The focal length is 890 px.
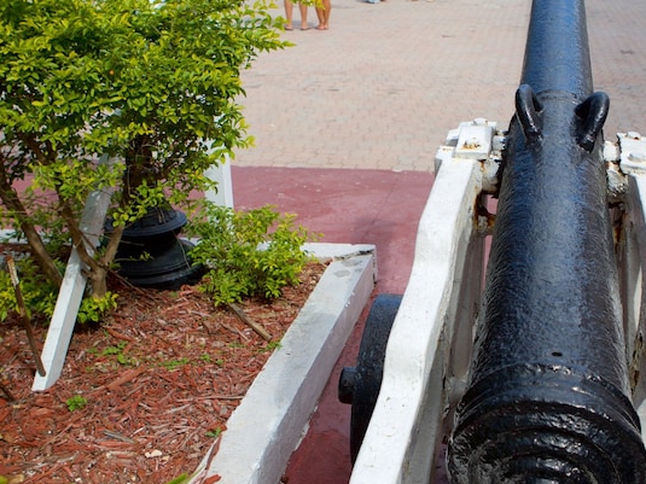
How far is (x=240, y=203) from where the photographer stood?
20.4 ft

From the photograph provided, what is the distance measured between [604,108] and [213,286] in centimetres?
219

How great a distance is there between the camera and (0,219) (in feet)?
11.8

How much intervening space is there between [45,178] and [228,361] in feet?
3.29

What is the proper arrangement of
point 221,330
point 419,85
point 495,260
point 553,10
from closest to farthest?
point 495,260
point 553,10
point 221,330
point 419,85

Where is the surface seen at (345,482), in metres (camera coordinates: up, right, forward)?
(-0.87, 0.08, 3.21)

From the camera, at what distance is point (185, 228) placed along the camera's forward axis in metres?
4.37

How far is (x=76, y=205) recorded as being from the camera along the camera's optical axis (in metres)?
3.42

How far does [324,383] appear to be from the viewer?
3.81 m

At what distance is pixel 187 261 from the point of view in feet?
13.8

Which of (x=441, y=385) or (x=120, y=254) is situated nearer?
(x=441, y=385)

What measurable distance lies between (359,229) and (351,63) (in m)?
6.33

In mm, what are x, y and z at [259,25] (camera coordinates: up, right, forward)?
(849, -248, 3521)

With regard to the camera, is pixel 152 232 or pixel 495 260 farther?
pixel 152 232

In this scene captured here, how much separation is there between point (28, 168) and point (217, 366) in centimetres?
103

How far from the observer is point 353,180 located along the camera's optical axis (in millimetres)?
6694

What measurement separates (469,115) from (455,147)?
20.0 ft

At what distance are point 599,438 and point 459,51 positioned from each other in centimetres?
1125

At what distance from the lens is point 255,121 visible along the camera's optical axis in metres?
8.75

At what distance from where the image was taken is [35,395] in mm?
3371

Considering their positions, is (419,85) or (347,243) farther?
(419,85)

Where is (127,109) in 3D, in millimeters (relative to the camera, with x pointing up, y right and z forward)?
(474, -692, 3246)

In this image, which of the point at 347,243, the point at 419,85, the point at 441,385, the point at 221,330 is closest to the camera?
the point at 441,385
